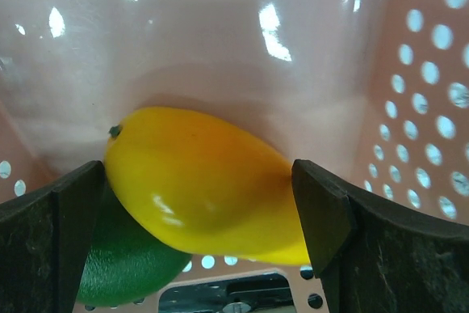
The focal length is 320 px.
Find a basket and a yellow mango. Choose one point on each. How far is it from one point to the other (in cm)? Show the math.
Basket: pixel (195, 27), depth: about 14.0 cm
Yellow mango: pixel (203, 182), depth: about 13.1 cm
Difference in the image plane: about 6.6 cm
Depth difference = 14.0 - 13.1 = 0.9 cm
Straight-line distance = sqrt(difference in the image plane^2 + depth difference^2) = sqrt(6.6^2 + 0.9^2) = 6.7 cm
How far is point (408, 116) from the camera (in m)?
0.140
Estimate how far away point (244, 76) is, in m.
0.157
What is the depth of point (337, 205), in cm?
9.8
